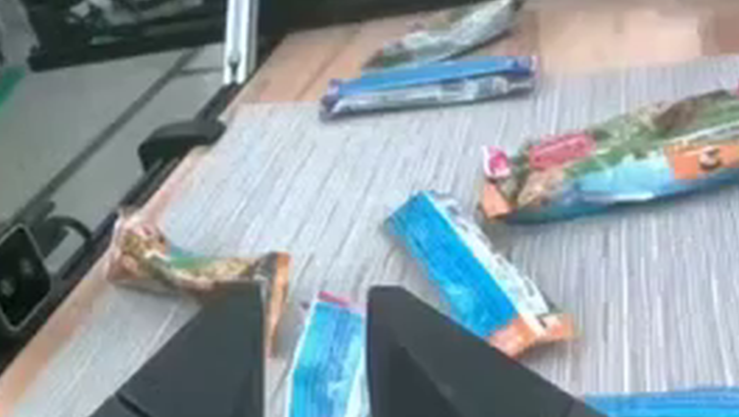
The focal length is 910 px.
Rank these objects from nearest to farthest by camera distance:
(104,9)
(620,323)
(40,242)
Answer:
(620,323) → (40,242) → (104,9)

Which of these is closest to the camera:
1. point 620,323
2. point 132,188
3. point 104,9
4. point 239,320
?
point 239,320

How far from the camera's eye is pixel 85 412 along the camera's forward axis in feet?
1.238

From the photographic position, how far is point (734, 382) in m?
0.332

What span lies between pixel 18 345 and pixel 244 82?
13.07 inches

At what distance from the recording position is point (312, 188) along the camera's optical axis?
522mm

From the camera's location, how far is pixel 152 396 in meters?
0.074

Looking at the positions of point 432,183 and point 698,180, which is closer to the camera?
point 698,180

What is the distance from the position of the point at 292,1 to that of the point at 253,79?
0.342ft

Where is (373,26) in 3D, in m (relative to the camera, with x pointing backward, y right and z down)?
(-0.751, 0.001, -0.150)

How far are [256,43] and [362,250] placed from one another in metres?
0.347

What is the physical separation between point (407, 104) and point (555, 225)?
182mm

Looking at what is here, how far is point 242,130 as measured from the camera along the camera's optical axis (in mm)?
622

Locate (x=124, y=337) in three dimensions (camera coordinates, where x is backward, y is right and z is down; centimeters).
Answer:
(-42.0, -11.5, 6.1)

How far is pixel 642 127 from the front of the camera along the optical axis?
0.464 m

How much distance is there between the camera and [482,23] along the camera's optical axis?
2.231 ft

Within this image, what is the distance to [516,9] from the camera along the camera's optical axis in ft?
2.316

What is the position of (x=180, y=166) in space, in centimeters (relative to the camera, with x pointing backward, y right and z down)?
(-59.1, -12.5, -2.8)

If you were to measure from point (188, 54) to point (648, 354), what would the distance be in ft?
1.872

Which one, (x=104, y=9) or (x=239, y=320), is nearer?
(x=239, y=320)

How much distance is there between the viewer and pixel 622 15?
65.4cm

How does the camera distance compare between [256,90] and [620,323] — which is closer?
[620,323]

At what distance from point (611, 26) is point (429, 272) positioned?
298 mm
